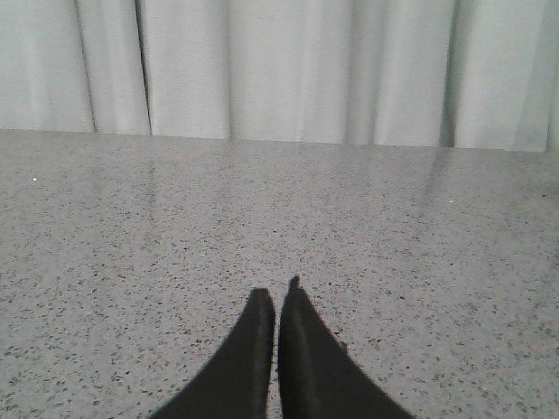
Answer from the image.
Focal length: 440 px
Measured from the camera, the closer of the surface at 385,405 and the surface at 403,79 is the surface at 385,405.
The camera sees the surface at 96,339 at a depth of 9.4 in.
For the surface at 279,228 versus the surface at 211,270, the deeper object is the surface at 279,228.
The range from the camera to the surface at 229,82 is 23.9 in.
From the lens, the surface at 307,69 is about 22.3 in away.
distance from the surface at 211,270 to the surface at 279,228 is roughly 3.3 in
